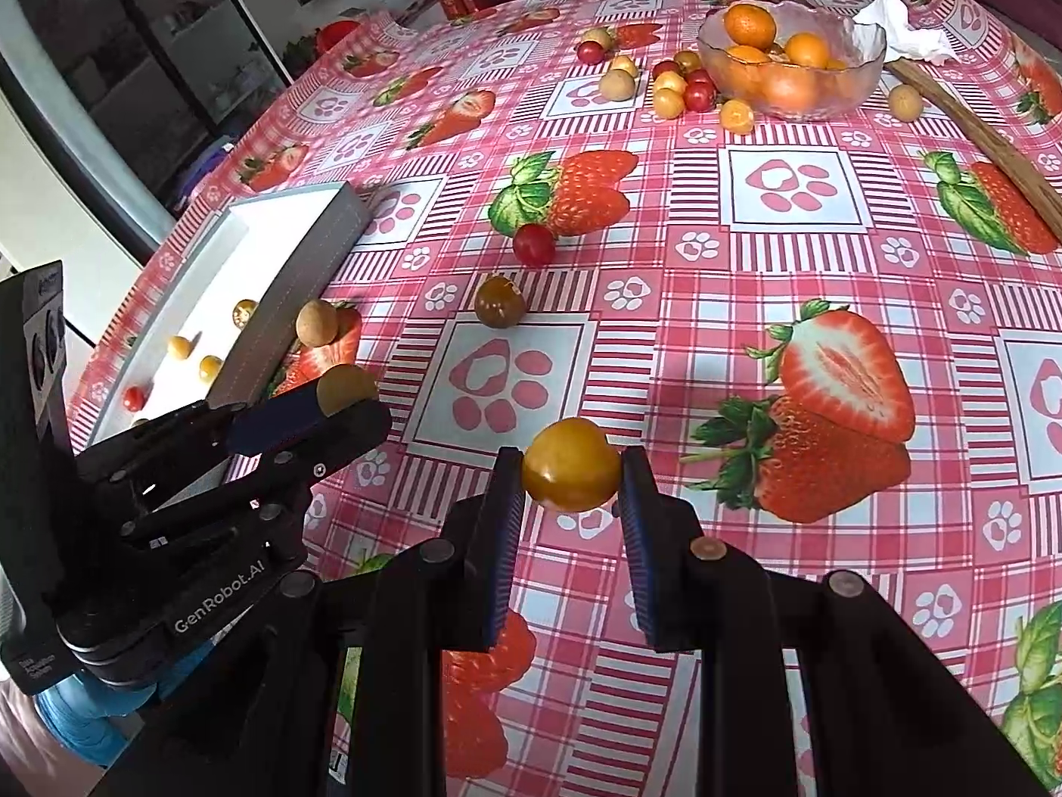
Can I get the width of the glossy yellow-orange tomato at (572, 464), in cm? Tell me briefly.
2.3 cm

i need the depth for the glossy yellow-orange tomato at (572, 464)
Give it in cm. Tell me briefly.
Looks like 10.6 cm.

